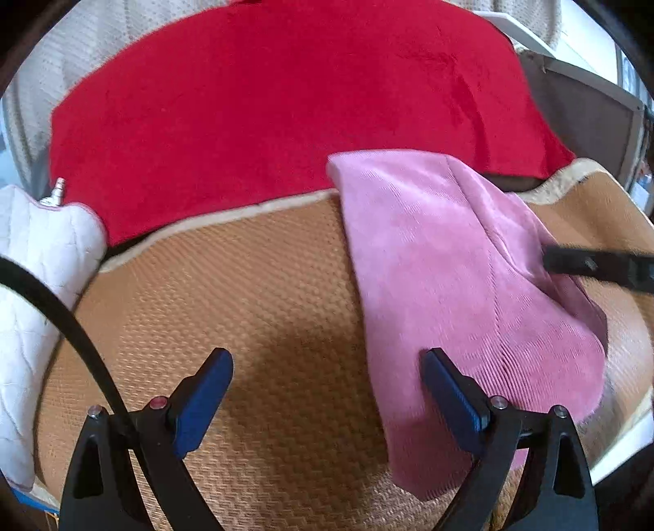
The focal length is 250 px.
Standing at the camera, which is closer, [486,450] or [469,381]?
[486,450]

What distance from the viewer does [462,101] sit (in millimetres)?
333

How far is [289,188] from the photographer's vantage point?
378 millimetres

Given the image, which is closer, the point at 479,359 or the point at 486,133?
the point at 479,359

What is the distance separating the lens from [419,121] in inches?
13.83

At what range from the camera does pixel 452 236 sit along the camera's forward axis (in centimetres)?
17.5

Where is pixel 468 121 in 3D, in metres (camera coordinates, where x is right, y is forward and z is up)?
(0.267, 0.345, 0.295)

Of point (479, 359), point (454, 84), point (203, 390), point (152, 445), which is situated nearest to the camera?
point (152, 445)

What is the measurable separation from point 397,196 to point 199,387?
0.195 meters

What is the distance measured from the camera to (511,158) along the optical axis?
36.4cm

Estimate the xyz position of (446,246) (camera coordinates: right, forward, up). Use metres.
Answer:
(0.091, 0.172, 0.024)

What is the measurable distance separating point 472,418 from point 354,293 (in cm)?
16.0

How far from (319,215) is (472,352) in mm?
240

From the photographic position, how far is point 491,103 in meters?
0.332

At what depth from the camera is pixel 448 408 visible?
0.083 meters

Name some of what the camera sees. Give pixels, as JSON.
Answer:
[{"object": "red blanket", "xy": [286, 102]}, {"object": "woven tan mat", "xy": [229, 294]}, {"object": "pink corduroy garment", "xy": [442, 262]}]

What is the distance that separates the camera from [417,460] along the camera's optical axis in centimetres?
9.5

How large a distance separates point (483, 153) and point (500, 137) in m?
0.072
